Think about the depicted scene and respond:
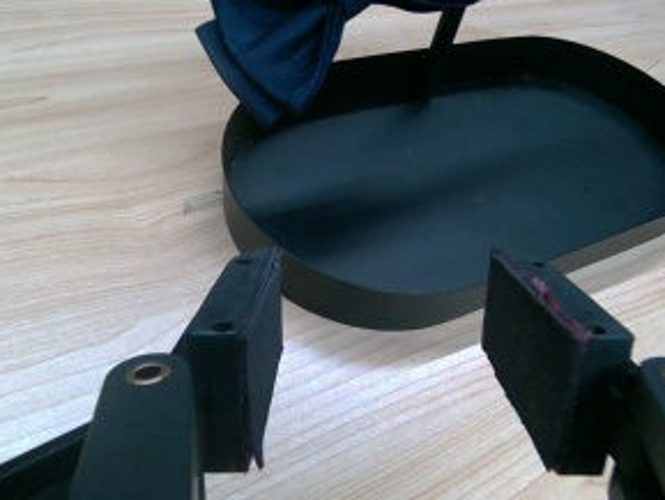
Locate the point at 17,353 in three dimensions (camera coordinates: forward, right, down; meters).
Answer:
(0.184, -0.117, 0.038)

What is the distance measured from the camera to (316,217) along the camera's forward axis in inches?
9.64

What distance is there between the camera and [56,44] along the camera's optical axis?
0.298 metres

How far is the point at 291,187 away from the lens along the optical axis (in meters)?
0.254

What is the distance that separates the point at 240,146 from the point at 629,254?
0.216m

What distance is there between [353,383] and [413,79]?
199mm

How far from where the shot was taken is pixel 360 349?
20.8 centimetres

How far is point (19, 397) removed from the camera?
17.5cm

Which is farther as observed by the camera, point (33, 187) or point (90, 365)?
point (33, 187)

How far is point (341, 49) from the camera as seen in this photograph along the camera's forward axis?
0.346 metres

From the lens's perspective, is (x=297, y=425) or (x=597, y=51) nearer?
(x=297, y=425)

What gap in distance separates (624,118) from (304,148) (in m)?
0.232

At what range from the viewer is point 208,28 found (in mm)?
188

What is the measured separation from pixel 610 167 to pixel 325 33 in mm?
216

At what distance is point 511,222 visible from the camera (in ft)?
0.870

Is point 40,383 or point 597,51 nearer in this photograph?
point 40,383

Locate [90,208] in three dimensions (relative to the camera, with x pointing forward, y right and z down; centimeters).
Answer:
(23.0, -11.1, -1.9)
